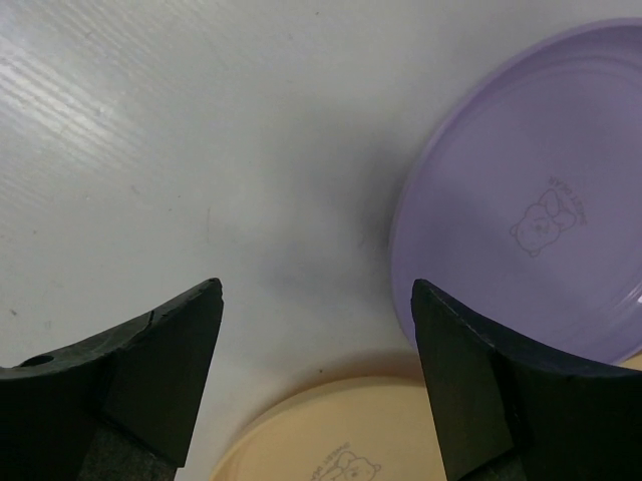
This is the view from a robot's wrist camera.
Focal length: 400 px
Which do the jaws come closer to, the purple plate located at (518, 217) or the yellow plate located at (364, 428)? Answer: purple plate
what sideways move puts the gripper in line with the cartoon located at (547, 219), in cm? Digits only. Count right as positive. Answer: 12.6
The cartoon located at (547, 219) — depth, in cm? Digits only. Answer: 21.8
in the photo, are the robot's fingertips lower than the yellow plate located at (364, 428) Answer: no
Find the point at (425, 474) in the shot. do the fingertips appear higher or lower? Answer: higher
